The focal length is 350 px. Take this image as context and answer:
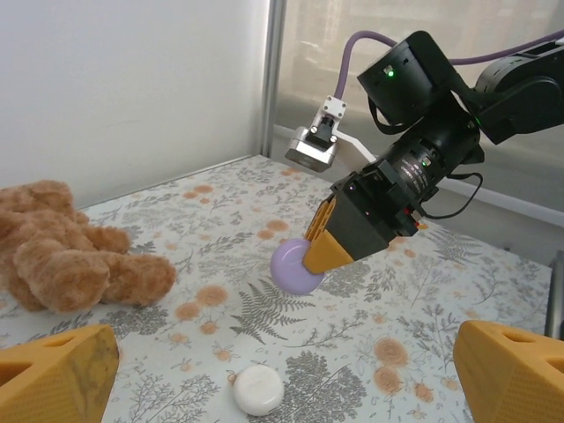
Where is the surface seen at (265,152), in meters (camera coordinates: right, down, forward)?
(-0.036, -0.171, 1.010)

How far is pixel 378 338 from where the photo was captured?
43.2cm

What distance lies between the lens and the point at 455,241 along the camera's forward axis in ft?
2.185

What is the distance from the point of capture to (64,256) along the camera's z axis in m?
0.341

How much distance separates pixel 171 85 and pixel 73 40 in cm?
20.6

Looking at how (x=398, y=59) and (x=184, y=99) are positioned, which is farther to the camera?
(x=184, y=99)

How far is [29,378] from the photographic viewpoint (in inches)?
2.55

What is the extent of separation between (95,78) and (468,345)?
697mm

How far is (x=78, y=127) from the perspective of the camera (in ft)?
2.031

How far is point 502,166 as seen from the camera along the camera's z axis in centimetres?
71.8

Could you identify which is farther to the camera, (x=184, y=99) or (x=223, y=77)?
(x=223, y=77)

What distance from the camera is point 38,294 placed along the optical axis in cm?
33.8

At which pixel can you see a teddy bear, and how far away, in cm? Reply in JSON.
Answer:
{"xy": [71, 256], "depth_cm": 34.1}

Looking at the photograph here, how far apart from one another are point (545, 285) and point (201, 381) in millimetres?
567

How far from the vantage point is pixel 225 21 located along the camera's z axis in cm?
78.1

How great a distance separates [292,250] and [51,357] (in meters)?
0.242

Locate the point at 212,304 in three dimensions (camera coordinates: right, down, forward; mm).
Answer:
(-86, 121, 453)

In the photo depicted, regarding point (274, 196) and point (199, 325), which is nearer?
point (199, 325)
